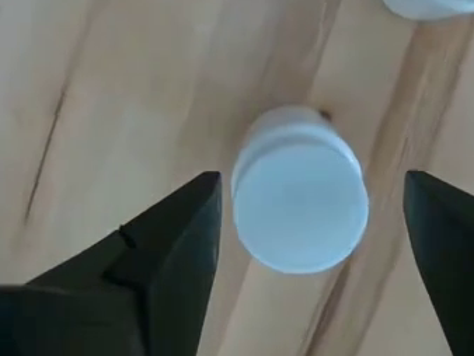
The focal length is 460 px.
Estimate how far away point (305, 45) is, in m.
0.181
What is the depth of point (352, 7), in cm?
17.9
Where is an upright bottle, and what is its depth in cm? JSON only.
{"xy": [298, 202], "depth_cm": 11.7}
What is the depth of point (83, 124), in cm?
18.3
